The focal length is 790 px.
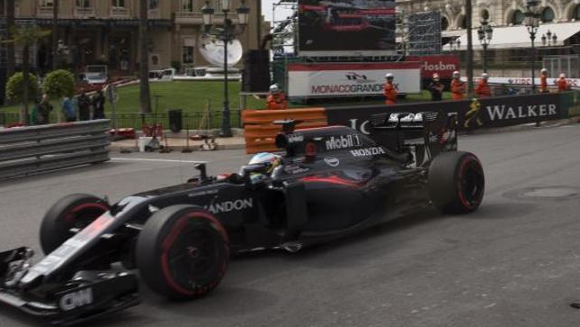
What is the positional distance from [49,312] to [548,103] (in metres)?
23.6

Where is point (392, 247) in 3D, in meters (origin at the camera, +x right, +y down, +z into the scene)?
(1.07, 0.87, 8.23)

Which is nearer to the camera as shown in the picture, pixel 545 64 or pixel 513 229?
pixel 513 229

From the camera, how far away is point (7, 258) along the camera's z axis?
670cm

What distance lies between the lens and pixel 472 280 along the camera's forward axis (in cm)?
681

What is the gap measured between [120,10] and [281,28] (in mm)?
38786

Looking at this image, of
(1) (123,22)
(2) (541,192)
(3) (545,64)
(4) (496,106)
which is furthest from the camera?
(1) (123,22)

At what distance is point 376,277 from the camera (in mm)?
7058

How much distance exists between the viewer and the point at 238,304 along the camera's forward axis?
21.0 feet

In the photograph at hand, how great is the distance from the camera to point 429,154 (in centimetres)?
1040

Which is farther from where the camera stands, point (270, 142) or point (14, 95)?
point (14, 95)

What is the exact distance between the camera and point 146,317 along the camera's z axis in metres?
6.15

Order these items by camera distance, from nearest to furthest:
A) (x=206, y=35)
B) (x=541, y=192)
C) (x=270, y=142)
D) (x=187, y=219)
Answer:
(x=187, y=219) < (x=541, y=192) < (x=270, y=142) < (x=206, y=35)

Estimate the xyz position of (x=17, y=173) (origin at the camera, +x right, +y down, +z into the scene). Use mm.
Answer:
(-5295, 190, 15536)

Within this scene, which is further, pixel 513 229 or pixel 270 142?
pixel 270 142

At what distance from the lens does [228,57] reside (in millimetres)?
33584

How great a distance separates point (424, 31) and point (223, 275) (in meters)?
40.3

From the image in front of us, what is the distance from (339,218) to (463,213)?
228cm

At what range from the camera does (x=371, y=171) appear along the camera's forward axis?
9.08m

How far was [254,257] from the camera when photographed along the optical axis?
7965mm

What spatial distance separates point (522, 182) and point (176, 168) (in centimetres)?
733

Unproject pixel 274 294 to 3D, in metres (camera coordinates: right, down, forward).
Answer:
(-0.13, 1.09, 6.67)

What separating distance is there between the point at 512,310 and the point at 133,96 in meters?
34.9
